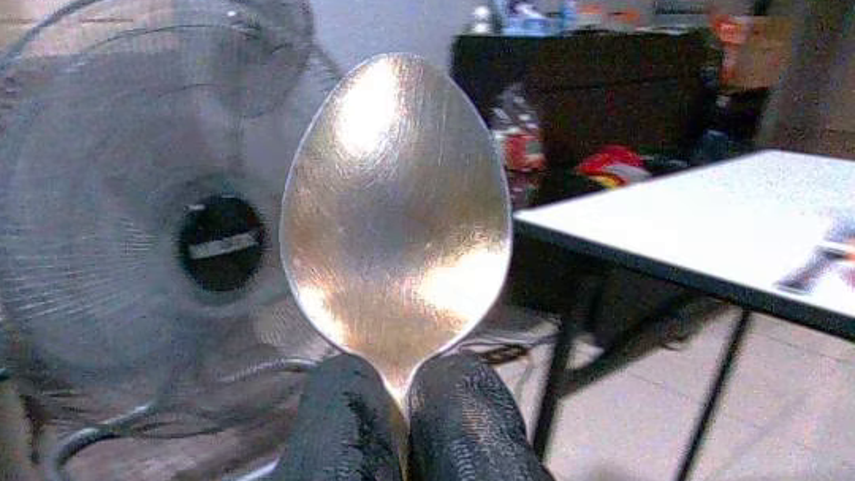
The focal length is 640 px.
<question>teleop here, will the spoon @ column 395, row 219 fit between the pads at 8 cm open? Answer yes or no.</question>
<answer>Yes.</answer>
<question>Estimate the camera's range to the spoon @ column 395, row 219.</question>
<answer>11.6 cm.</answer>
